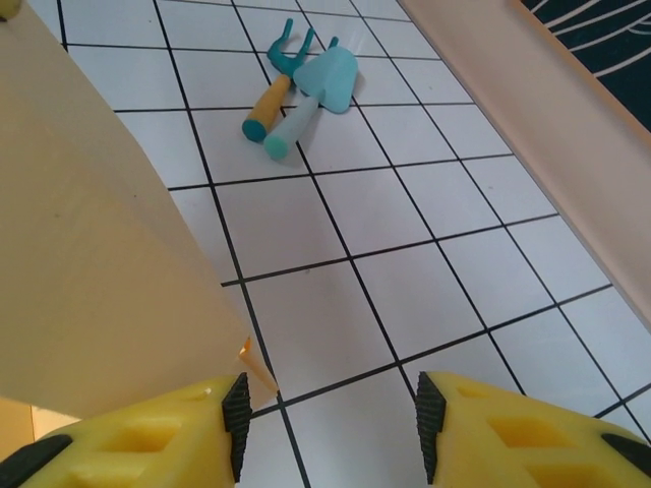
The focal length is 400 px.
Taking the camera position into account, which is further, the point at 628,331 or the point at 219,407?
the point at 628,331

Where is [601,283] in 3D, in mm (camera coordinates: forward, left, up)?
(445, -309, -39)

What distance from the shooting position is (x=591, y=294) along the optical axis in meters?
0.430

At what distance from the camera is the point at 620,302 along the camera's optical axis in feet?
1.432

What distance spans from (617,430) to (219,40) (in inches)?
20.89

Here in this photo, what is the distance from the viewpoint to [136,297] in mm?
94

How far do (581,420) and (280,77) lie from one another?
0.447 m

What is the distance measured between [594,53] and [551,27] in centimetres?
6.9

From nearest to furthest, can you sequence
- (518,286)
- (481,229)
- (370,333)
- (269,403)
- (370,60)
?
(269,403), (370,333), (518,286), (481,229), (370,60)

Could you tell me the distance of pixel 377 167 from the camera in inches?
17.29

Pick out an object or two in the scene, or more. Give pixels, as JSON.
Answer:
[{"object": "box panel", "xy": [86, 254]}]

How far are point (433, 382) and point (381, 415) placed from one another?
0.230 meters

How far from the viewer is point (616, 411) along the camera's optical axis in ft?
1.170

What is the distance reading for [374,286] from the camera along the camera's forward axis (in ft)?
1.162

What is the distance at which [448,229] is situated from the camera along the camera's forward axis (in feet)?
1.377

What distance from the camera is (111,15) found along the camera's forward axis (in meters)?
0.446

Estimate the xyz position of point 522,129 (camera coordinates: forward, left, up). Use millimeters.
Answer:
(552, -273, 164)

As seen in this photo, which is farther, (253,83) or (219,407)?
(253,83)
